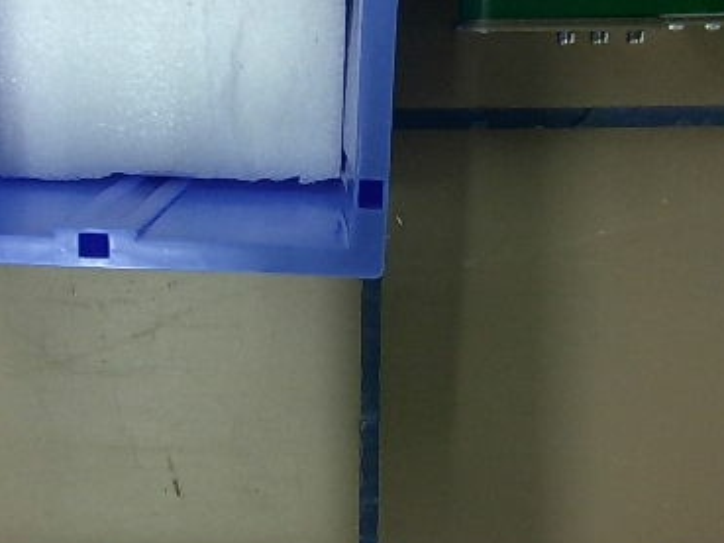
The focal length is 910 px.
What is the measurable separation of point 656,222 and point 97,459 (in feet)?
1.02

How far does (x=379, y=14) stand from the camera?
0.30 meters

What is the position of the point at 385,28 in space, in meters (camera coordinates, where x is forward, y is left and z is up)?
(0.298, -0.008, 0.080)

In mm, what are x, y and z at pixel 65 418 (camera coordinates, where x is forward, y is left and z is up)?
(469, 154, -77)

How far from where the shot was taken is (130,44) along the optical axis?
1.299ft

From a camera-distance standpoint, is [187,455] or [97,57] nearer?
[97,57]

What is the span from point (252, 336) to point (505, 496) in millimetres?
160

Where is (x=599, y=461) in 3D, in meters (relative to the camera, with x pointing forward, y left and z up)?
(0.489, -0.125, -0.100)

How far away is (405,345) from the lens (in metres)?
0.47

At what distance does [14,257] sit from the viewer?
0.31 metres

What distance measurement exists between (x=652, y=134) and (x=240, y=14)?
0.21 metres

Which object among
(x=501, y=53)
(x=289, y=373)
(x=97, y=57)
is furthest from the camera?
(x=289, y=373)

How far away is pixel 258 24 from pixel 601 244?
0.662 ft

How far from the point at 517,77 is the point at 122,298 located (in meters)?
0.22

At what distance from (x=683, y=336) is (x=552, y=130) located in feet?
0.42

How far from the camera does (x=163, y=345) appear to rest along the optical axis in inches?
18.23

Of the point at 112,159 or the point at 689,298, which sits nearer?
the point at 112,159

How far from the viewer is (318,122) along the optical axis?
40.9 centimetres

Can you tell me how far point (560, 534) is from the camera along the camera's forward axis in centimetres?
49.7

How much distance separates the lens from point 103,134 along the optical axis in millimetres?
404

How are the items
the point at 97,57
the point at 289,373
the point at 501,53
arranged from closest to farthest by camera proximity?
the point at 97,57 < the point at 501,53 < the point at 289,373

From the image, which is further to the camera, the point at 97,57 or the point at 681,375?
the point at 681,375

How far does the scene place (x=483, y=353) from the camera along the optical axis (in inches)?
18.60
